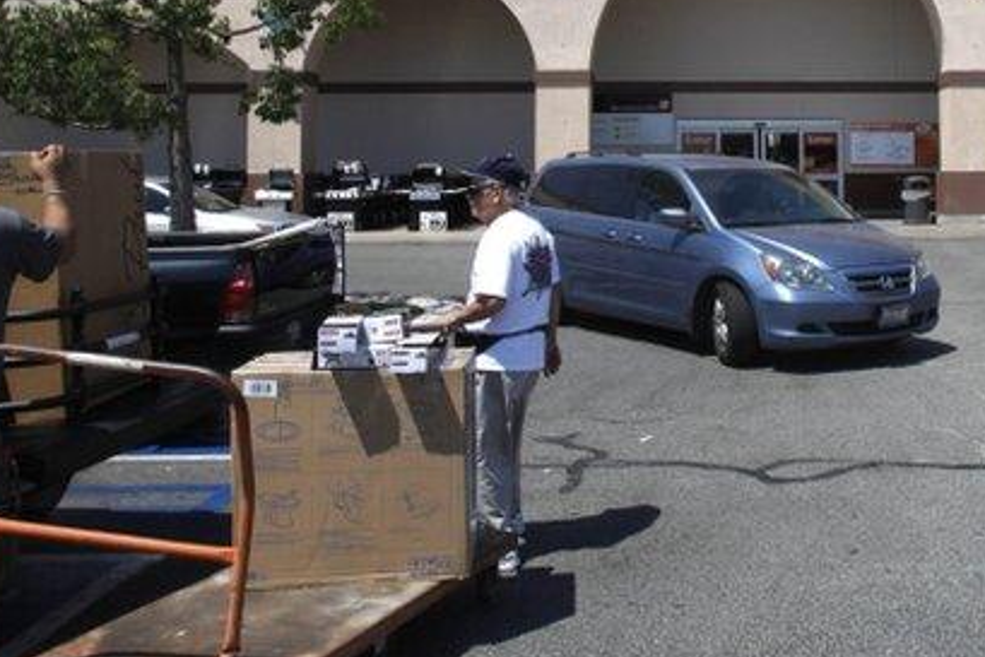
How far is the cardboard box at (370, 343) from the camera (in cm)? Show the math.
Edges: (315, 347), (426, 353)
Physical span ≈ 40.6 cm
Span in the image = sqrt((426 - 315)^2 + (353 - 347)^2) = 111 px
Focal length ≈ 1240 px
Distance = focal length * physical span / span in the image = 1240 * 40.6 / 111 = 453.5 cm
